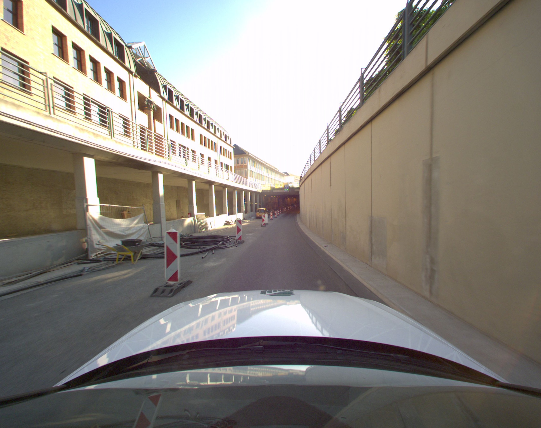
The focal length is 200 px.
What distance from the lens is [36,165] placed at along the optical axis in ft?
28.7

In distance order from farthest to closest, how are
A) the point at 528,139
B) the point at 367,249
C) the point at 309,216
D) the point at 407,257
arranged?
the point at 309,216 > the point at 367,249 > the point at 407,257 > the point at 528,139

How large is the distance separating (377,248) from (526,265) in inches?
117

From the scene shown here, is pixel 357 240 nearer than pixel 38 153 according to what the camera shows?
Yes

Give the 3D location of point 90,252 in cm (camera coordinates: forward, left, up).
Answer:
(686, 624, -131)

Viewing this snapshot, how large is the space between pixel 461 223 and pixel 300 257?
16.1ft

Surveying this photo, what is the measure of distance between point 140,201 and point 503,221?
1935cm

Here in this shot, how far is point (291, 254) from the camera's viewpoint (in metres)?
7.45

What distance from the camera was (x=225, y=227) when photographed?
2012 centimetres

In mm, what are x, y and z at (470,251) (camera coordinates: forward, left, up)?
(2514, -2439, -473)

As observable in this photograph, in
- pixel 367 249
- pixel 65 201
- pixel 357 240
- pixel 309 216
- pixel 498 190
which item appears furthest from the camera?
pixel 309 216

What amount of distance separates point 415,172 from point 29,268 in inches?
360

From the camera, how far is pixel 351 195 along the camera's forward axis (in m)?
6.53

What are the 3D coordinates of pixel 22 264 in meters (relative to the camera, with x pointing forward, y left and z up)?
(5.10, 6.35, -1.28)

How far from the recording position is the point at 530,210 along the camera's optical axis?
1902 millimetres

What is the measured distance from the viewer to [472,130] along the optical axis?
2.45 m

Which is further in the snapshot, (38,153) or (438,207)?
(38,153)

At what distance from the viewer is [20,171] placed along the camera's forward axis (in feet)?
29.1

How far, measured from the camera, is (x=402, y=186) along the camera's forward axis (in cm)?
387

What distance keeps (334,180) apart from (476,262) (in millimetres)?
6289

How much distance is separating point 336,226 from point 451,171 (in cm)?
581

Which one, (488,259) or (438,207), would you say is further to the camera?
(438,207)

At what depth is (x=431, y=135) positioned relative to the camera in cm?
308
